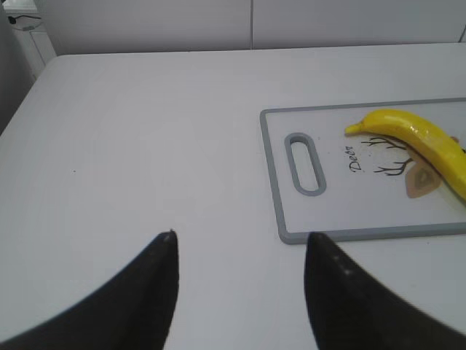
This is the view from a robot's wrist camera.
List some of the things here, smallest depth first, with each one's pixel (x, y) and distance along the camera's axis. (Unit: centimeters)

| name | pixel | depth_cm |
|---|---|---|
| white cutting board | [357, 201] | 42.4 |
| yellow banana | [445, 155] | 43.2 |

